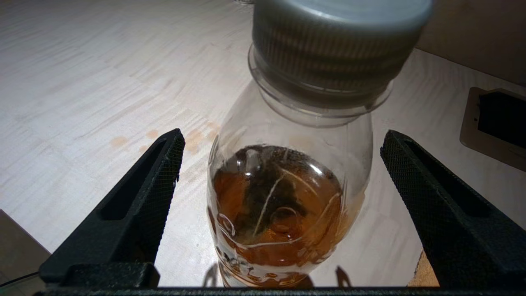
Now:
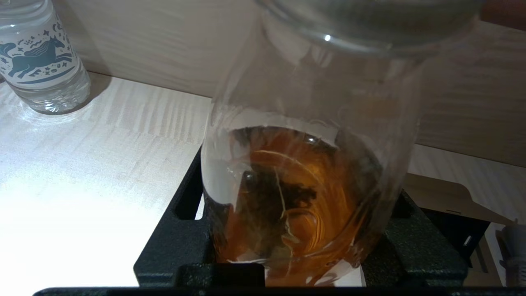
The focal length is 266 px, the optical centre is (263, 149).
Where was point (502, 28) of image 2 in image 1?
out of view
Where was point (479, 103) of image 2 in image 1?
out of view
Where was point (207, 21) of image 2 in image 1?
out of view
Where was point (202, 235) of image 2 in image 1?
on the gripper
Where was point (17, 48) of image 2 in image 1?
out of view
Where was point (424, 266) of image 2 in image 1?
on the gripper
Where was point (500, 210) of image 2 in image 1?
out of view
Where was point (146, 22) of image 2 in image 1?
out of view
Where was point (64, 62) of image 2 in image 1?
out of view
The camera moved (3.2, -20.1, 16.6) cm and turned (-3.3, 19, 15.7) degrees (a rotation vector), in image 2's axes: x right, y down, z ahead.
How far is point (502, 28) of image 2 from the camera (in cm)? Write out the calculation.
In image 1: out of view, so can't triangulate
Depth by eye ≈ 20.5 cm
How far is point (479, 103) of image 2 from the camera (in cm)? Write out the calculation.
In image 1: out of view, so can't triangulate
Depth by eye ≈ 26.3 cm
